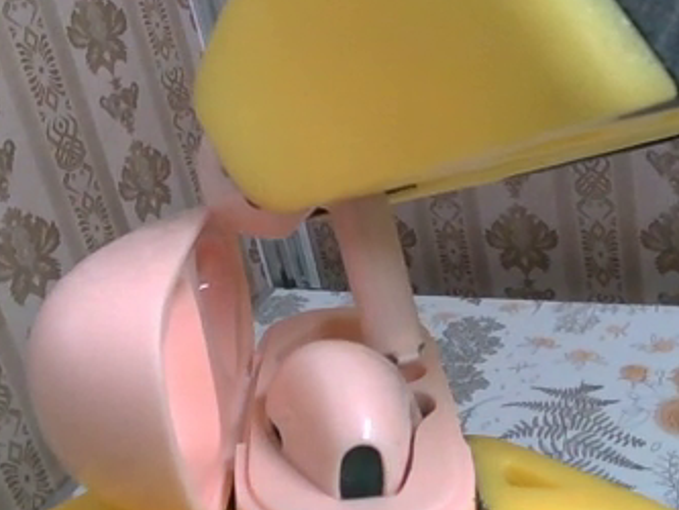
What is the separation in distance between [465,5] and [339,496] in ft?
0.122

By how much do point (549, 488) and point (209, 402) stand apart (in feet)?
0.106

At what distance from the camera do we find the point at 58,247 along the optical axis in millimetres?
615

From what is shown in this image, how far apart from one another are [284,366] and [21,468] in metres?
0.589

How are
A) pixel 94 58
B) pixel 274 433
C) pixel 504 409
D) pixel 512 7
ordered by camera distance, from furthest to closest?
pixel 94 58, pixel 504 409, pixel 274 433, pixel 512 7

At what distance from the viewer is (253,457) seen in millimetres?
67

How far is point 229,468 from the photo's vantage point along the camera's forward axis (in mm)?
70

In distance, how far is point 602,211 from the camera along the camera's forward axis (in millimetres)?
691

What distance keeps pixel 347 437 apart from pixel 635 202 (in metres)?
0.664

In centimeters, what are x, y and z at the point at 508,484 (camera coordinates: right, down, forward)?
(1.6, 2.2, 7.8)

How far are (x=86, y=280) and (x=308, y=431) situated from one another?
22 mm

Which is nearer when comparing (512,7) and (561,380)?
(512,7)

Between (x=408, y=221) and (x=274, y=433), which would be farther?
(x=408, y=221)

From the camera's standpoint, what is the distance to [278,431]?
70mm

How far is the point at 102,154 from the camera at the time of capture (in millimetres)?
652

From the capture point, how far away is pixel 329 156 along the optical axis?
0.213 feet

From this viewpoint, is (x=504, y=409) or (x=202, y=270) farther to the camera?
(x=504, y=409)

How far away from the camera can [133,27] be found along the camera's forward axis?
677 mm

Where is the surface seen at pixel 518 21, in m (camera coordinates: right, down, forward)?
(0.012, -0.015, 0.050)

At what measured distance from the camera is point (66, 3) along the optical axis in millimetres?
611

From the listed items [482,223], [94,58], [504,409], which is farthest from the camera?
[482,223]

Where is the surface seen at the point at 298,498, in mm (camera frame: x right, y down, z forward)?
(-3, 19, 62)

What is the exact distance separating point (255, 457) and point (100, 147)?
0.621 m
